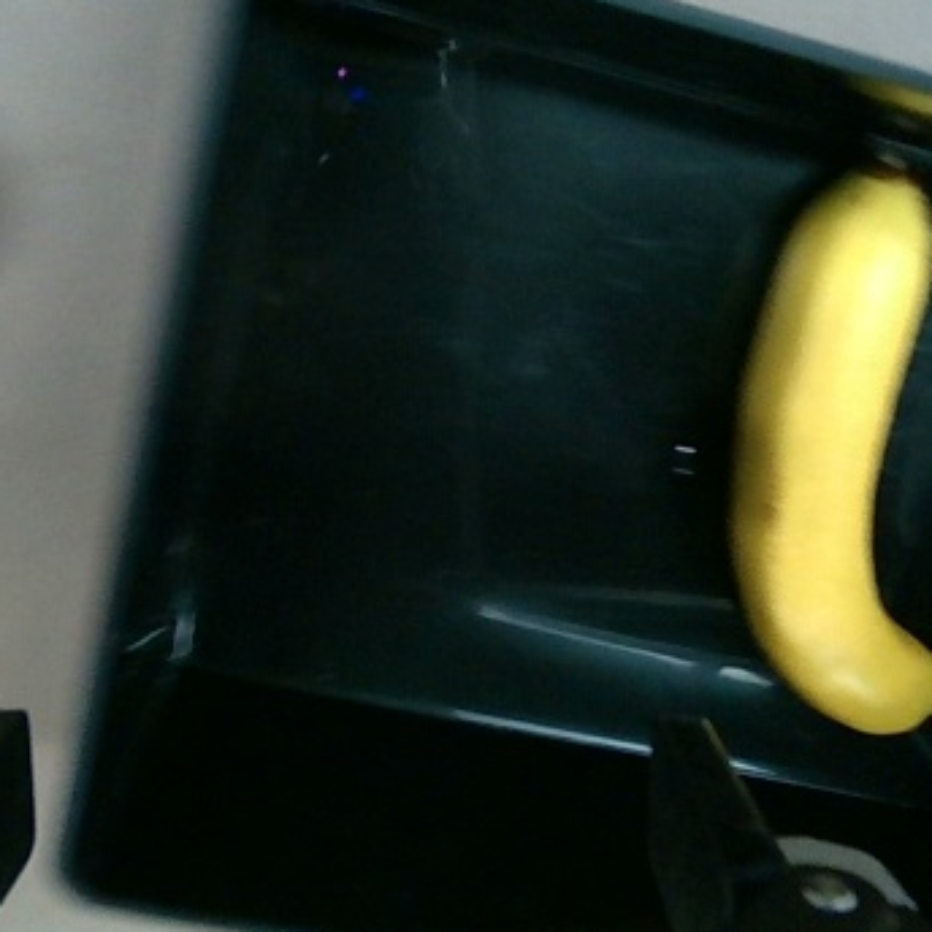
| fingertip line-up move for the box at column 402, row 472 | Right 9 millimetres, up 15 millimetres |
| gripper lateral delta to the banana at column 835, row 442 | Right 133 millimetres |
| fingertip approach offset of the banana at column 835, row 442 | 139 millimetres |
